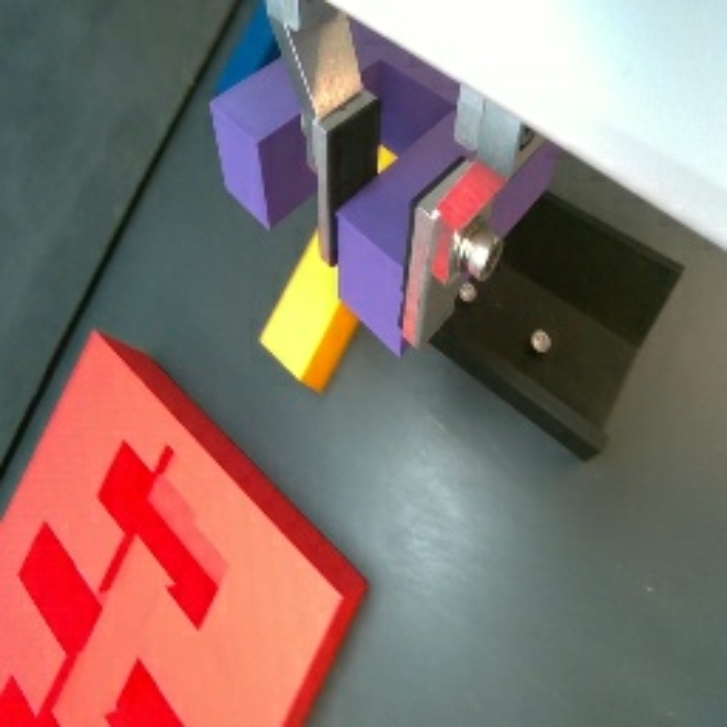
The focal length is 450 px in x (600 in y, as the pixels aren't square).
| the purple block seen at (279, 137) distance from viewpoint | 17.5cm |
| Euclidean distance the fixture seen at (583, 313) to the purple block seen at (279, 137) | 19.4cm |
| the point at (313, 245) depth from viewpoint | 29.4cm |
| depth gap the point at (86, 134) vs the point at (532, 49) | 30.6cm |
| range offset the point at (282, 282) behind the point at (418, 381) | 4.6cm |
| the fixture seen at (583, 313) distance to camera | 26.4cm |
| sensor-to-point at (418, 444) distance | 28.8cm |
